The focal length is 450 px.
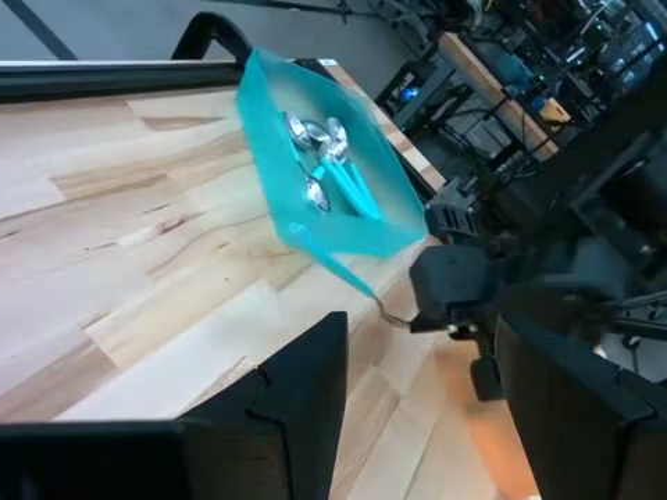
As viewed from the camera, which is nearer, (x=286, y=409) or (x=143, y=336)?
(x=286, y=409)

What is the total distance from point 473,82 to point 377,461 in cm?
173.7

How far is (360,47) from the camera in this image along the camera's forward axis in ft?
11.890

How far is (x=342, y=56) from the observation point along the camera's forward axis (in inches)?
129.83

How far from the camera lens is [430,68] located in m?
2.527

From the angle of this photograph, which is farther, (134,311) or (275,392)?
(134,311)

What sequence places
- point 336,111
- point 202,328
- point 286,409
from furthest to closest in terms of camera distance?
point 336,111
point 202,328
point 286,409

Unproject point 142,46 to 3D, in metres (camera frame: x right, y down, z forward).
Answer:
(-0.796, -0.855, 1.983)

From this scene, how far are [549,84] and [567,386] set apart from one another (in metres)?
2.091

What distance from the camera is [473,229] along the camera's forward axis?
410 millimetres

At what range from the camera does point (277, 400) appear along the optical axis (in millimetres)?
65

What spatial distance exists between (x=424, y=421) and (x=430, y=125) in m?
2.411

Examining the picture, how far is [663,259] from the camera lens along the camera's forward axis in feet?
0.873

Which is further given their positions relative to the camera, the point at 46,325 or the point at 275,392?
the point at 46,325

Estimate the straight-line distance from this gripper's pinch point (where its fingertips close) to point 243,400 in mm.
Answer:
54

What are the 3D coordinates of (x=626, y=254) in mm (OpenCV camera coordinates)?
(184, 3, 264)

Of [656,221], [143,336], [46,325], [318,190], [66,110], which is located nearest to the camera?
[656,221]

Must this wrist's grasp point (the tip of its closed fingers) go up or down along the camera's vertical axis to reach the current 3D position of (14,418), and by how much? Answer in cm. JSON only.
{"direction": "down", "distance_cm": 7.1}

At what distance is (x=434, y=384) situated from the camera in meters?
0.471

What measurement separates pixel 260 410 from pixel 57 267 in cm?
31.3

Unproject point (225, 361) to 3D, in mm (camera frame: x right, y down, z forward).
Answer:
(-81, 85, 351)

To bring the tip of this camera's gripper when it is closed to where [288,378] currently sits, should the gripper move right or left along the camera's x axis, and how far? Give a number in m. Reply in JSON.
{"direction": "left", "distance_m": 0.029}

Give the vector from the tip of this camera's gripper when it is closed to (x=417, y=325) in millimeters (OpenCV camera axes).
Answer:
(64, 57, 342)

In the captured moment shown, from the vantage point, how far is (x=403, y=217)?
1.867 ft

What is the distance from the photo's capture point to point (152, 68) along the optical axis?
0.490 m

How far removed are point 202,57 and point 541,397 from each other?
2.071 feet

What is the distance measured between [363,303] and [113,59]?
179.6 centimetres
